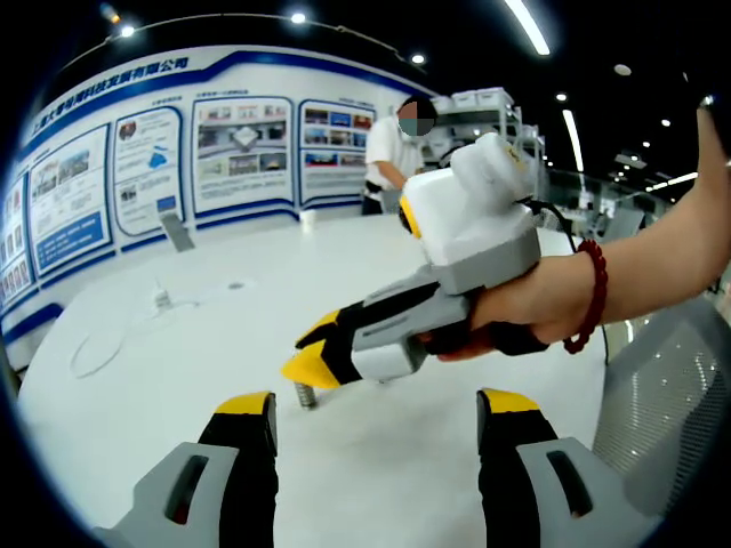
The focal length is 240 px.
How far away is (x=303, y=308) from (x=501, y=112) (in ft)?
7.656

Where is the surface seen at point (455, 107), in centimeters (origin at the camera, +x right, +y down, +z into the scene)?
(90.7, -187.6, 204.0)

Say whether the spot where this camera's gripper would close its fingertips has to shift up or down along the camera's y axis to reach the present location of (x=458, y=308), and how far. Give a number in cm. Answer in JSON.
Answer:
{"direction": "up", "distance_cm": 4.5}

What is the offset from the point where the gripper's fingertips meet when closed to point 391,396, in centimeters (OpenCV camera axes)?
(1.5, 5.4, 9.7)

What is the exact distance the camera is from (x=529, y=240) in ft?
0.341

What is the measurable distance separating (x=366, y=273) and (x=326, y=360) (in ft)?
1.263

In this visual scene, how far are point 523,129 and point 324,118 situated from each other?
2.652 metres

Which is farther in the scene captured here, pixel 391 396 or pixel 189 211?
pixel 189 211

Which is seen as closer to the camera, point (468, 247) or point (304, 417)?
point (468, 247)

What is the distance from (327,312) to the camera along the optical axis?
14.30 inches

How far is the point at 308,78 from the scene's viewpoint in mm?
1754

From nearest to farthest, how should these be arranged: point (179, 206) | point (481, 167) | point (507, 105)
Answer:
point (481, 167) → point (179, 206) → point (507, 105)

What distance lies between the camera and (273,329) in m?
0.318

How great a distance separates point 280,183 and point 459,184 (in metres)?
2.303

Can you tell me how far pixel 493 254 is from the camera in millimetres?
104

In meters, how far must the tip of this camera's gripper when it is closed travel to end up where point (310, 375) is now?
0.051

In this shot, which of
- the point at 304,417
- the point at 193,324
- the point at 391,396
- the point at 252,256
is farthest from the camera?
the point at 252,256

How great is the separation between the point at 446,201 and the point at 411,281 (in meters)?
0.081

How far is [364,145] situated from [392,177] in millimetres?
1493

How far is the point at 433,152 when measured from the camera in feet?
8.075

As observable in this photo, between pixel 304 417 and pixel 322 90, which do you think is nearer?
pixel 304 417

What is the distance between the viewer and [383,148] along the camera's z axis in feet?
4.274

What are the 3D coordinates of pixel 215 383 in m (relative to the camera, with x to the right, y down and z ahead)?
(-0.174, 0.115, 0.210)

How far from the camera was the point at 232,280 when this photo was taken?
0.487 m

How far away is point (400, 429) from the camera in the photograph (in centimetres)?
17.6

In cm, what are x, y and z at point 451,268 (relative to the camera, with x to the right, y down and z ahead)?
(3.7, -0.5, 10.8)

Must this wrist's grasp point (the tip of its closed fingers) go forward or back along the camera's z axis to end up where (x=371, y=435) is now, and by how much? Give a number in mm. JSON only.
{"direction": "forward", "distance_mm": 56}
